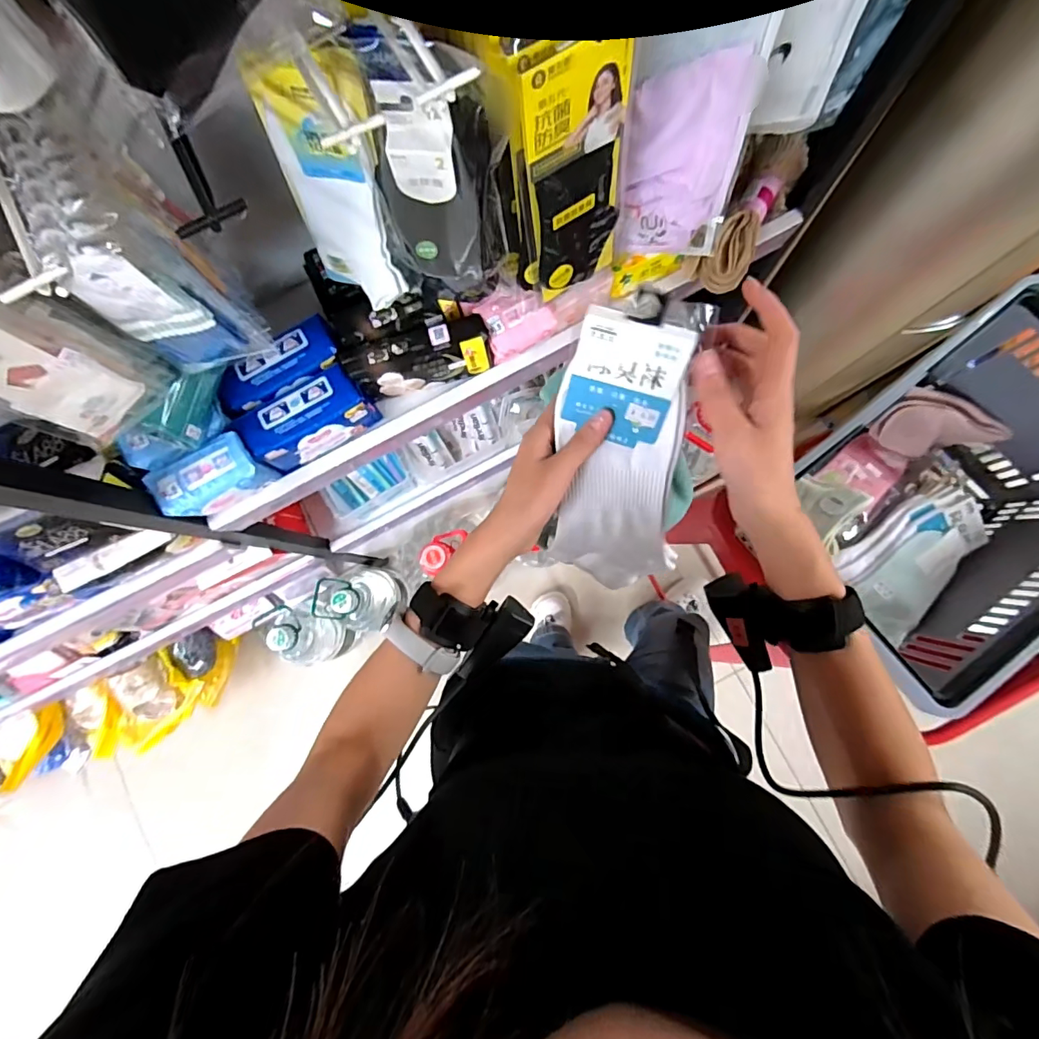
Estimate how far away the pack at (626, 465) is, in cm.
38.0
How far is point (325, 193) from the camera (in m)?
0.447
